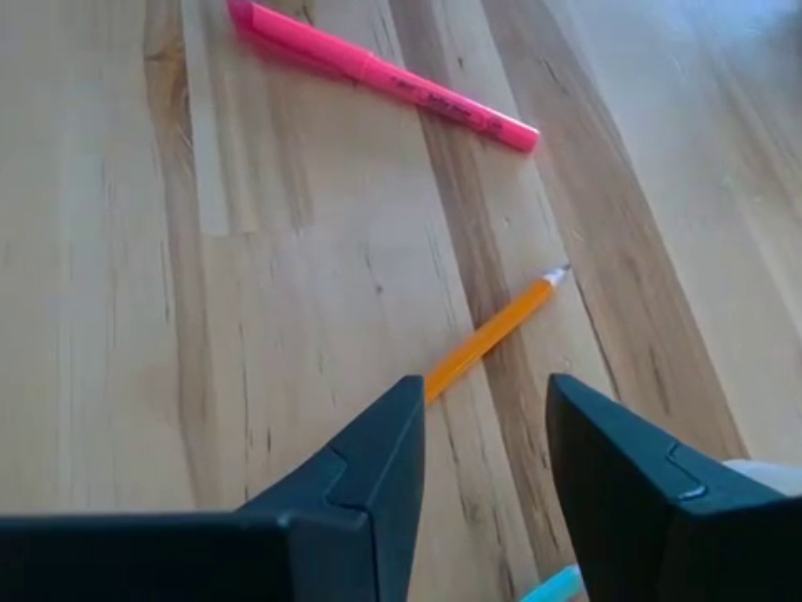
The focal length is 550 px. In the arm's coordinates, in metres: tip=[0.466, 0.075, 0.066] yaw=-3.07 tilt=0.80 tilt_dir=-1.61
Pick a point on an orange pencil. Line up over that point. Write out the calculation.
Orange pencil: pixel (495, 335)
Spot straight below the gripper: (437, 453)
Gap right in the picture ≈ 0.020 m
Gap up in the picture ≈ 0.040 m
Picture right, in the arm's axes = (cos(yaw), sin(yaw)) = (cos(-3.07), sin(-3.07)) = (-0.997, -0.072)
Picture up, in the arm's axes = (-sin(yaw), cos(yaw)) = (0.072, -0.997)
Move = gap right × picture right + gap up × picture up = 0.020 × (-0.997, -0.072) + 0.040 × (0.072, -0.997) = (-0.017, -0.041) m
Target = tip + move = (0.466, 0.075) + (-0.017, -0.041) = (0.449, 0.034) m
Distance to move = √((-0.017)² + (-0.041)²) = 0.044 m
Already lined up (within 0.02 m)? 0.044 ≥ 0.02, so no
